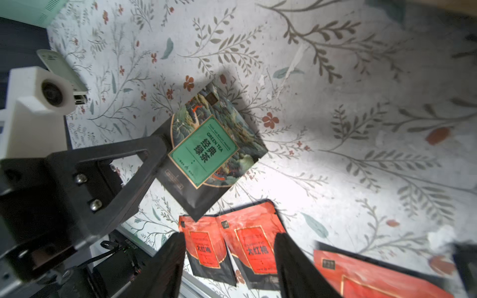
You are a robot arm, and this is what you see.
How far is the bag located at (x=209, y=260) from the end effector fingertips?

6.6 in

